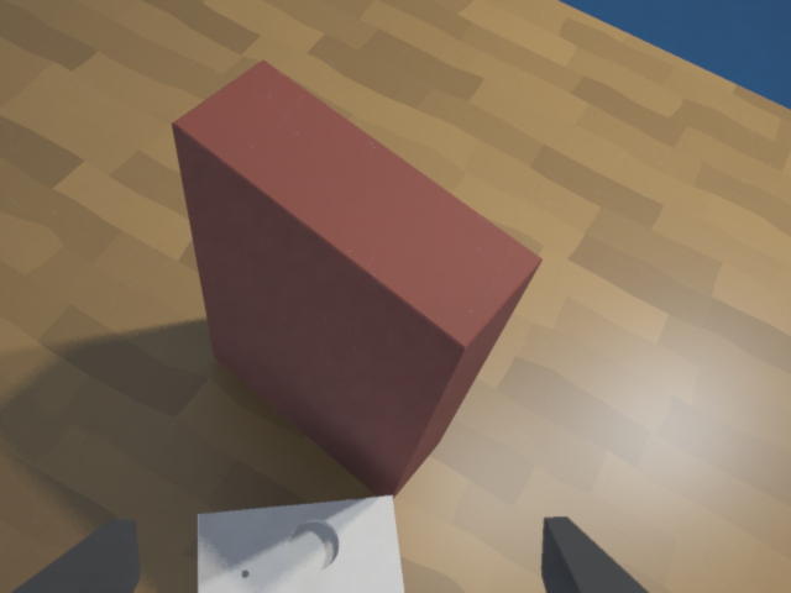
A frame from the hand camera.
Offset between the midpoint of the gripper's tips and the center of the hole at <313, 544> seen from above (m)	0.058 metres
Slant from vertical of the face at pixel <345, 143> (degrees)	90°
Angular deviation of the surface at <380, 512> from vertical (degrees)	90°
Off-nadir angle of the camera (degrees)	31°
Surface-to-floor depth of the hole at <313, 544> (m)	0.008 metres
